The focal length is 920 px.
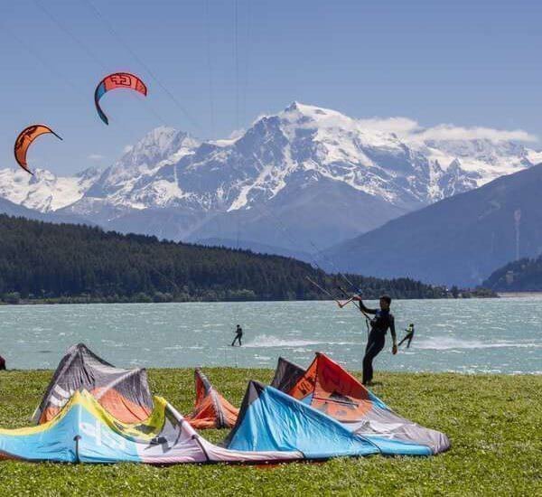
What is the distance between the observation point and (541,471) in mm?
18578

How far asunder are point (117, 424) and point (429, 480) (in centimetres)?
684

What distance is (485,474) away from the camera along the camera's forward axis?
60.0 feet

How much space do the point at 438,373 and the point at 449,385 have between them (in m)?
6.12

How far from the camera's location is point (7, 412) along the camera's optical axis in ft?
87.4

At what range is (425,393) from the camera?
28859 mm

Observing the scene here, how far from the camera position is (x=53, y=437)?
19188 mm

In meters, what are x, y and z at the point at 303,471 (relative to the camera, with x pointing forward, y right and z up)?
(18.33, 0.65, -4.42)

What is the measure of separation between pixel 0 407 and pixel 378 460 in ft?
44.2

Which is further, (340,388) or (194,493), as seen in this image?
(340,388)

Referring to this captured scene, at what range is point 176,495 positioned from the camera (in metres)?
16.6

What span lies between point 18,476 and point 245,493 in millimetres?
4391

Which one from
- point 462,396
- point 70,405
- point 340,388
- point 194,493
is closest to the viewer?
point 194,493

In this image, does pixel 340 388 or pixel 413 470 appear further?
pixel 340 388

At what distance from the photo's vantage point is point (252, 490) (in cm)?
1702

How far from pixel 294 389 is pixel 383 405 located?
2.98 meters

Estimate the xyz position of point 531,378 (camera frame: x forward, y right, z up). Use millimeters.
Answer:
(34594, 9760, -4855)

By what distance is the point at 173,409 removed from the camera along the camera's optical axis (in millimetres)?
19859

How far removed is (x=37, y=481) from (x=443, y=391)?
15572mm

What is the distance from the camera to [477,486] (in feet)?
57.1

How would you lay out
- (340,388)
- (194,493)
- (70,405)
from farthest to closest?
1. (340,388)
2. (70,405)
3. (194,493)

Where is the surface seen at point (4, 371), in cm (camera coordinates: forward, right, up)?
(3762, -1084, -502)

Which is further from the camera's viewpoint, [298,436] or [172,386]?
[172,386]
